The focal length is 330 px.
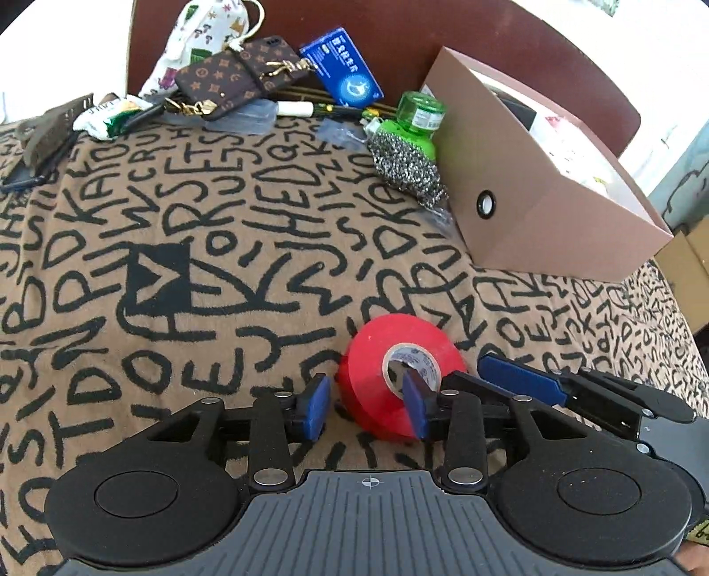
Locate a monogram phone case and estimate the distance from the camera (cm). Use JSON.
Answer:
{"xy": [234, 75], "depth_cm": 24.5}

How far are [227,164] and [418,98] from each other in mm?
187

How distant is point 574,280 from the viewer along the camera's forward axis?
33.3 cm

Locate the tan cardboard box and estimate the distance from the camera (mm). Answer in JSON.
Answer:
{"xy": [553, 231], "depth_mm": 243}

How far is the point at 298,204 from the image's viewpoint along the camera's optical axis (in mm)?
242

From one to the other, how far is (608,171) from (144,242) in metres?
0.580

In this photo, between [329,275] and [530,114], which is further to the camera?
[530,114]

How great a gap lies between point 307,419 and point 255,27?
37.7cm

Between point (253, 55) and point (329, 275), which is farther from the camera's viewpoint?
point (253, 55)

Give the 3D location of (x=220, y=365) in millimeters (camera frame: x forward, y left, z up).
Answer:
(155, 75, -33)

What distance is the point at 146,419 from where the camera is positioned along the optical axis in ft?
0.407

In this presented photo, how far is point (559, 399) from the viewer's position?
14.9 centimetres

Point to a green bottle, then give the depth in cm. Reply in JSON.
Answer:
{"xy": [416, 115], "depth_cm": 27.2}

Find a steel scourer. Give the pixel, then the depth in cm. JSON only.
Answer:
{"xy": [408, 168], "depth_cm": 27.3}

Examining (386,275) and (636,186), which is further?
(636,186)

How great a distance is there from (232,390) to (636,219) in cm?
36.4

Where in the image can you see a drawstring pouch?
(194, 40)

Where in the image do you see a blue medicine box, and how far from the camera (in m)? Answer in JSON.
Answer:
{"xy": [341, 66], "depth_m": 0.315}

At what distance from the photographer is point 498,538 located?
42mm

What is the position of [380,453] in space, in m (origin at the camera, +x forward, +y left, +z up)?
(0.156, -0.007, -0.079)

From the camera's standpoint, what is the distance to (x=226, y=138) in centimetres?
26.5

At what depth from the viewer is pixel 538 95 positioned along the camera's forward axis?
375mm

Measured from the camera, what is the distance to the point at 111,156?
20.3cm
